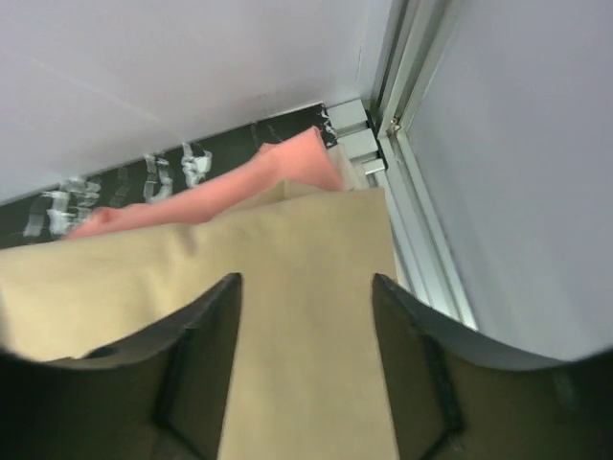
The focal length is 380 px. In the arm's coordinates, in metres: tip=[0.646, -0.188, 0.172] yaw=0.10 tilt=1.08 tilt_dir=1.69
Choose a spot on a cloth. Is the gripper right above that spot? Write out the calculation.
Cloth: pixel (299, 158)
Going straight down, the gripper lands at: (310, 290)
Offset right in the image ≈ -0.009 m
Offset up in the image ≈ 0.092 m
Image right, in the arm's axes = (cos(yaw), sin(yaw)) = (cos(0.10), sin(0.10)) = (0.995, 0.100)
Image up, in the arm's axes = (-sin(yaw), cos(yaw)) = (-0.100, 0.995)
Move = offset right × image right + offset up × image up = -0.009 × (0.995, 0.100) + 0.092 × (-0.100, 0.995) = (-0.018, 0.091) m
New position = tip + move = (0.646, -0.188) + (-0.018, 0.091) = (0.628, -0.097) m
Length of the move = √((-0.018)² + 0.091²) = 0.093 m
Lined up (within 0.02 m)? 0.093 ≥ 0.02, so no
